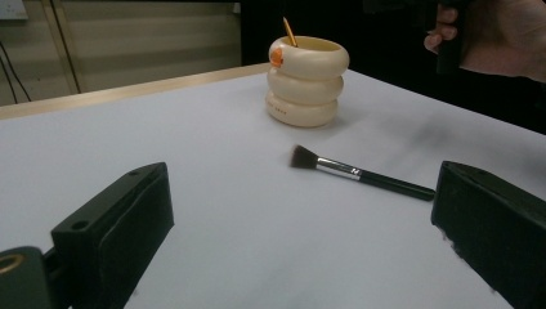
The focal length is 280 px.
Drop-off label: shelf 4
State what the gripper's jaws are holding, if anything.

Nothing; the jaws are open.

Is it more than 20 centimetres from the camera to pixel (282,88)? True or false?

True.

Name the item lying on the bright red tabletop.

The tabletop is white, not red; a brush lies on it.

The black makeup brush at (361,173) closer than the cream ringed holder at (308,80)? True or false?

True.

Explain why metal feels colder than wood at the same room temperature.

Metal conducts heat away from your skin faster than wood does.

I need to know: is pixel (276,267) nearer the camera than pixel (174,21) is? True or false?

True.

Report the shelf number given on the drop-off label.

Shelf 4

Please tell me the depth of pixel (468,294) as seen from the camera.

About 19.1 centimetres.

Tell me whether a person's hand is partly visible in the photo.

Yes, part of a hand is visible at the upper right.

